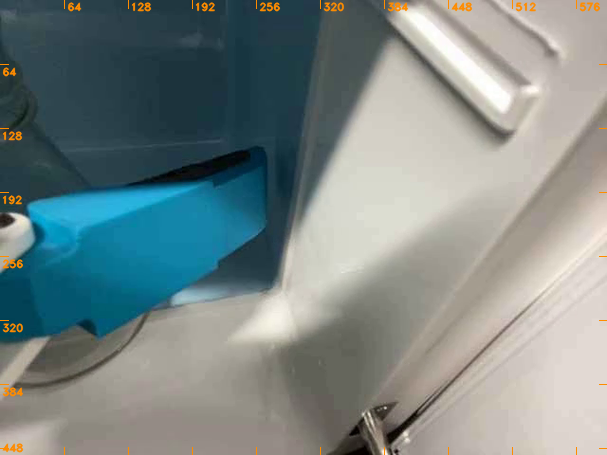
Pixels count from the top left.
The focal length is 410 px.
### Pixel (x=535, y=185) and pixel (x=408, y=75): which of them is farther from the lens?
Pixel (x=408, y=75).

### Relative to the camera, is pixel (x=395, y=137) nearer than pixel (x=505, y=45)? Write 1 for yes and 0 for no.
0

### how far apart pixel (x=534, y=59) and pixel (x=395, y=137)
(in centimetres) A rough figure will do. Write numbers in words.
Four centimetres.

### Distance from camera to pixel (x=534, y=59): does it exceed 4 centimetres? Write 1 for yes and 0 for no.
1

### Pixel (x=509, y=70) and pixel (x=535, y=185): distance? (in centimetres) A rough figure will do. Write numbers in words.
Two centimetres.

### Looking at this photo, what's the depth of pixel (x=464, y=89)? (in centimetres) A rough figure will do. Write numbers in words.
Seven centimetres.

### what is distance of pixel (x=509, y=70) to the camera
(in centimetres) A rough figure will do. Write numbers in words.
Six centimetres.

